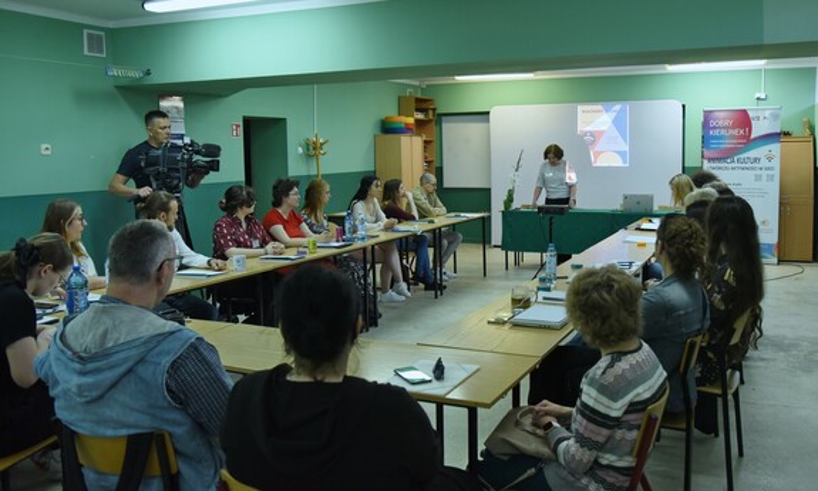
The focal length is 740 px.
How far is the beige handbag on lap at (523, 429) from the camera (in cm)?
231.6
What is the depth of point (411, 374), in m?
2.510
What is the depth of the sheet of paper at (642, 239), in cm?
611.7
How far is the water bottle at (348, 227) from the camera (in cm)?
643.8
